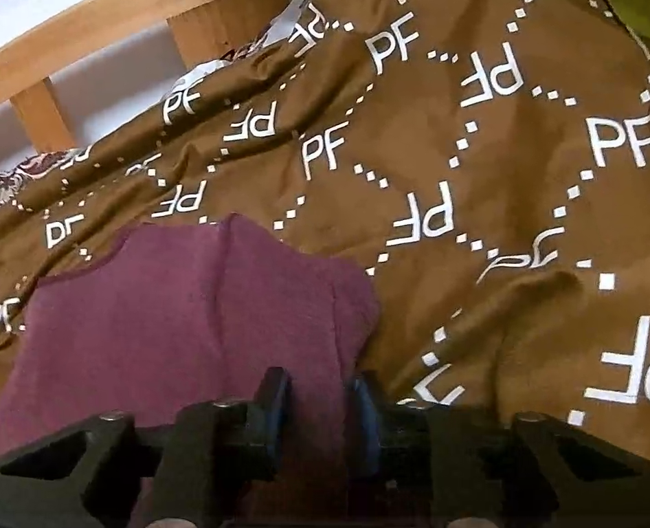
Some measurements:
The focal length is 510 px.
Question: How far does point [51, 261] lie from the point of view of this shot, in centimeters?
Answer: 31.5cm

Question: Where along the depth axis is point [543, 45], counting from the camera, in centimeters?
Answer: 20.5cm

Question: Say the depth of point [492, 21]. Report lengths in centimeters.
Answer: 22.3cm

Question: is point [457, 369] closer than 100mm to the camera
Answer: no

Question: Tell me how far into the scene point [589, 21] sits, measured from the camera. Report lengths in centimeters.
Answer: 19.4cm

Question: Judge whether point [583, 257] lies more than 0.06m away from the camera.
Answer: yes

